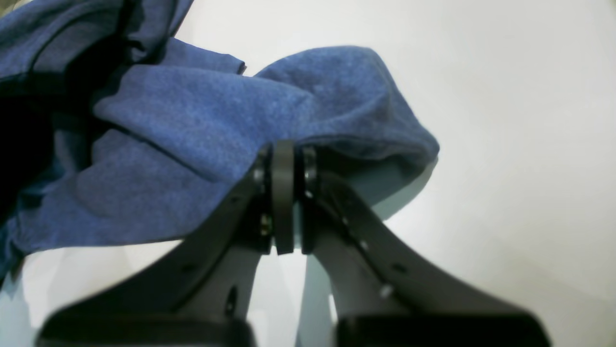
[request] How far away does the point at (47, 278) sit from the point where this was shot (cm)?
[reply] The depth is 20.7 cm.
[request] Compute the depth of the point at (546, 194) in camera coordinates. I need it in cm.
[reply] About 13.7 cm from the camera.
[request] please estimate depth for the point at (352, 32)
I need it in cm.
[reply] The depth is 20.1 cm.
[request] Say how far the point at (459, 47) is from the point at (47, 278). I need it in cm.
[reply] approx 35.2 cm
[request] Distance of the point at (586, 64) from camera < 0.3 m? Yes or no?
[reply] Yes
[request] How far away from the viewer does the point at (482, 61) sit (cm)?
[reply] The depth is 16.7 cm.
